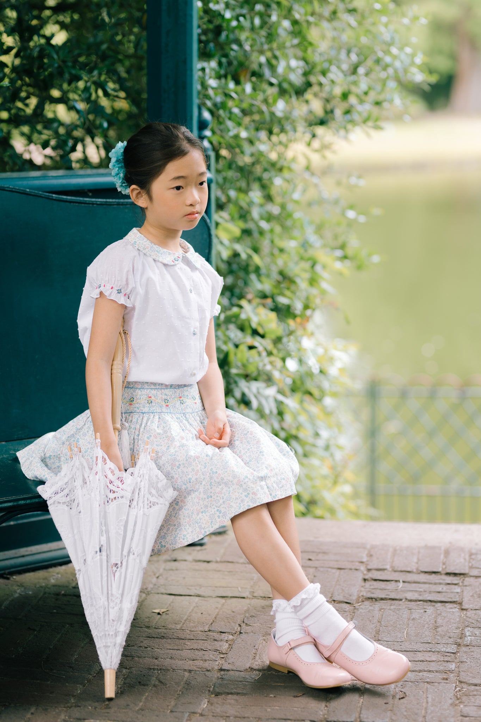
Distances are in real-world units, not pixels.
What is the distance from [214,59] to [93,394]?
3.41 m

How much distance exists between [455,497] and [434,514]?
0.38 metres

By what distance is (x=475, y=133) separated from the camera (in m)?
35.7

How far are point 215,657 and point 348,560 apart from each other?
1.50m

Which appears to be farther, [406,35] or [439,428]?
[439,428]

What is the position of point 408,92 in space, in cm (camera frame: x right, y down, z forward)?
(105, -167, 1012)

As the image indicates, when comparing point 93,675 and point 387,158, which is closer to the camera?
point 93,675

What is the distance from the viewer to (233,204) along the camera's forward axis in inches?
327

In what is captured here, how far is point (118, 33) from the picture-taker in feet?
24.9

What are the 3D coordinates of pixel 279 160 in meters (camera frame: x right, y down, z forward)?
(0.21, -1.09, 8.84)

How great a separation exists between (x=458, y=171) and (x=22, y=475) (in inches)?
1103

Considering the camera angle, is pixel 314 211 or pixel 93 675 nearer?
pixel 93 675

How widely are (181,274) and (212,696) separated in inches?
49.8

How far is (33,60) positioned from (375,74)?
2454 millimetres

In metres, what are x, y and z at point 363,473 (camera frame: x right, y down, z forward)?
(1.07, 0.98, 14.18)

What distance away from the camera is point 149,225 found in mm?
4820

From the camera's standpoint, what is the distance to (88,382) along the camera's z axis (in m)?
4.51

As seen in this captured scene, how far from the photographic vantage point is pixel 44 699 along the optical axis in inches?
175

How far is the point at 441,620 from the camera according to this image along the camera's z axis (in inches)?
206

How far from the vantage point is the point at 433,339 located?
19.2m

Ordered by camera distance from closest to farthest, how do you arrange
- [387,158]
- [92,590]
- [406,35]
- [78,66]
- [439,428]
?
[92,590]
[78,66]
[406,35]
[439,428]
[387,158]

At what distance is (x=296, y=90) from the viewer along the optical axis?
28.2 ft

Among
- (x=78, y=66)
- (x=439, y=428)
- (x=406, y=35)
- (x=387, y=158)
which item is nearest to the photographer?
(x=78, y=66)
